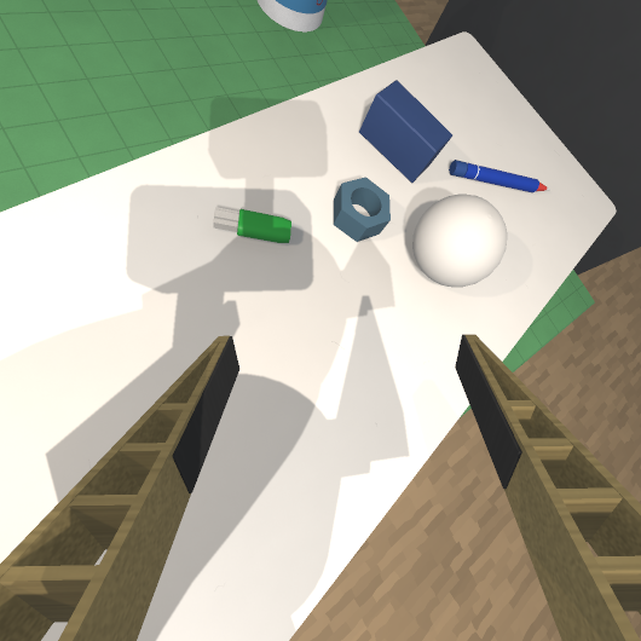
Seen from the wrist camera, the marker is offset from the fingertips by 14.1 cm right.
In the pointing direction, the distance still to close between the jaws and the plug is 14.3 cm.
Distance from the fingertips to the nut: 19.6 cm.
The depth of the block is 27.4 cm.
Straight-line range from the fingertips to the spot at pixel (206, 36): 31.0 cm.
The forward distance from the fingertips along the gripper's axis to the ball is 13.4 cm.
